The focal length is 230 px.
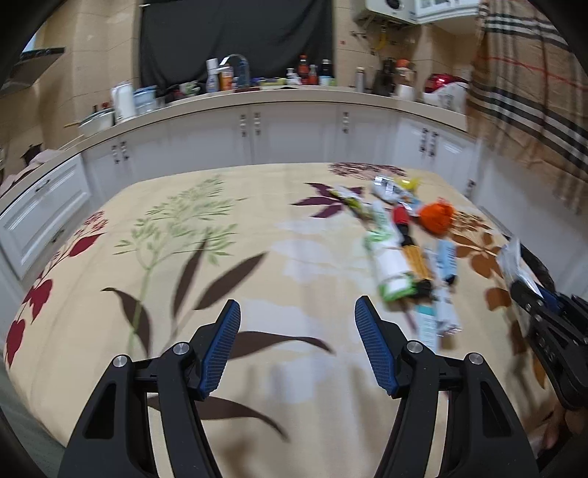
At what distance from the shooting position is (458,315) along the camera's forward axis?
16.2cm

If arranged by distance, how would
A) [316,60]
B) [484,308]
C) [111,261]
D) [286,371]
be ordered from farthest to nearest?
1. [316,60]
2. [111,261]
3. [484,308]
4. [286,371]

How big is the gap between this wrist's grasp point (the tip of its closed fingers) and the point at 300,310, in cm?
5.0

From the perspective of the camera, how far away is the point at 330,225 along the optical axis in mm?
272

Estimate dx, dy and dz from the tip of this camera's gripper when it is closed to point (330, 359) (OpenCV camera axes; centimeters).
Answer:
(2.4, 4.4, 1.3)

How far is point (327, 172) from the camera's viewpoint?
41.2 cm

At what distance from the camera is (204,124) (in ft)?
3.055

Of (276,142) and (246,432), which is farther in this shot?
(276,142)

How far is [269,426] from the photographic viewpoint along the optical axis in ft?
0.342

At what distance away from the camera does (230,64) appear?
3.748 feet

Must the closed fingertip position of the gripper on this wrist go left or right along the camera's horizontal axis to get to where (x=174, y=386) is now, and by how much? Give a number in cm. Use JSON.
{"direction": "left", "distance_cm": 3.8}

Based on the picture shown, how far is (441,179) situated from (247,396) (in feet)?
1.722

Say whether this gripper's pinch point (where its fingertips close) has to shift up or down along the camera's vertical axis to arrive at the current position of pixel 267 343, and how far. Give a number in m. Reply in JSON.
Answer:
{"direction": "down", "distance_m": 0.036}

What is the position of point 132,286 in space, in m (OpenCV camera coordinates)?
(-0.173, 0.042, 0.189)

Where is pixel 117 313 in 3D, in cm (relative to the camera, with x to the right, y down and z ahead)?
(-17.5, 6.5, 16.0)

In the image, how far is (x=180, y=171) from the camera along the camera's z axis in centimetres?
105.9

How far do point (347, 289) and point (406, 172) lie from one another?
1.187 feet

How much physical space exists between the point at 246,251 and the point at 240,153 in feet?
3.233

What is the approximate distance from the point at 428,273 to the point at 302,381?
5.57 inches

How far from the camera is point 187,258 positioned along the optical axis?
22.5 cm

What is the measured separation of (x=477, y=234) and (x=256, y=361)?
335mm

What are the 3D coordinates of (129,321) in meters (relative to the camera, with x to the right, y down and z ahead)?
(-0.153, 0.068, 0.156)

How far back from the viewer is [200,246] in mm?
241

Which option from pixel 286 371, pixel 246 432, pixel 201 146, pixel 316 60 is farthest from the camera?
pixel 316 60

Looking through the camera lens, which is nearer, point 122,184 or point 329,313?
point 329,313

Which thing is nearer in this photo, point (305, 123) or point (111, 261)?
point (111, 261)

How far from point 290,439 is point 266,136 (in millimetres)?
1152
